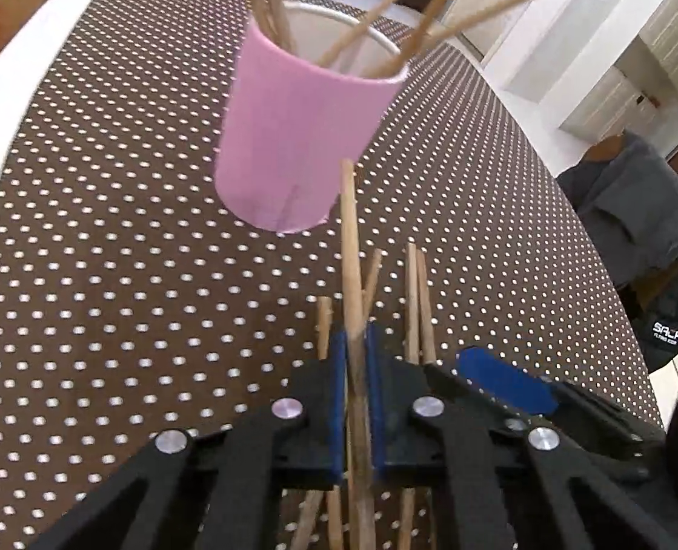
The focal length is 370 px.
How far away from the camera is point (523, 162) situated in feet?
1.336

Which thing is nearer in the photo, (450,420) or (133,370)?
(450,420)

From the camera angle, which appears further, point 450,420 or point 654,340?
point 654,340

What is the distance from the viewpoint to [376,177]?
27.0 centimetres

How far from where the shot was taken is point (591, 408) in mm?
145

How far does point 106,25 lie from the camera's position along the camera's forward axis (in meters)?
0.245

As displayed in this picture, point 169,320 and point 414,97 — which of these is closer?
point 169,320

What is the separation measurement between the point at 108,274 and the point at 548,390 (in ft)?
0.738

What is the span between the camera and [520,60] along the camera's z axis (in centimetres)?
245.0

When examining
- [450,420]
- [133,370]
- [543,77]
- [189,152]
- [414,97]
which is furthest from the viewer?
[543,77]

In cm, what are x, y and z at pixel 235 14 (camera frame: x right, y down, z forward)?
(-11.8, -28.4, 32.8)

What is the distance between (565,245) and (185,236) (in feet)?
1.212

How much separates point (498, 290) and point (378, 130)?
0.166 m

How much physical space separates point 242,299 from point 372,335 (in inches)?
3.72

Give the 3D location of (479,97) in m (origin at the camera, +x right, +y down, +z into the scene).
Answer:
(0.198, -0.247, 0.455)

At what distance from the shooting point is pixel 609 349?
302mm

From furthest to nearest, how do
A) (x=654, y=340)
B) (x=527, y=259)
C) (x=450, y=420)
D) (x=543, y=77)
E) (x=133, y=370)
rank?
(x=543, y=77)
(x=654, y=340)
(x=527, y=259)
(x=133, y=370)
(x=450, y=420)

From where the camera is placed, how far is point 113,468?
0.121 meters

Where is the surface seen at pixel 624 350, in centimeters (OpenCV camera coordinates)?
(30.9, 9.2, 31.5)

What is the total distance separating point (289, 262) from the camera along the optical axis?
0.207 metres

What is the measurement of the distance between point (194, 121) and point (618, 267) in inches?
32.45

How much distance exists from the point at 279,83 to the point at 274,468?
0.457 ft

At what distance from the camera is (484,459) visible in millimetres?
63
